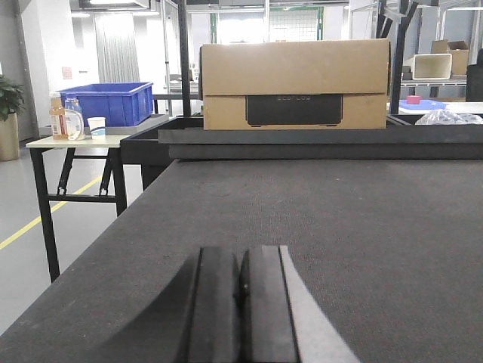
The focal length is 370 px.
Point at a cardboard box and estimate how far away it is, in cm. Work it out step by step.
Position in the image: (294, 84)
Opposite edges: (199, 85), (387, 84)
Span in the image = √((387 − 199)² + (85 − 84)²) = 188 px
Physical span ≈ 48.4 cm
Distance = focal length × physical span / span in the image = 370 × 48.4 / 188 = 95.3 cm
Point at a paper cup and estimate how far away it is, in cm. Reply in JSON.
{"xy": [96, 125], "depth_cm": 145.9}
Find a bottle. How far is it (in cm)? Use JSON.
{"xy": [59, 120], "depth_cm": 153.7}
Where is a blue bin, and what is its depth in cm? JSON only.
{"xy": [109, 102], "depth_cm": 153.7}
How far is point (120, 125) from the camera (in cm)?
156.4
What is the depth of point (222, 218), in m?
0.60
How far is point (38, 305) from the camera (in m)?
0.39
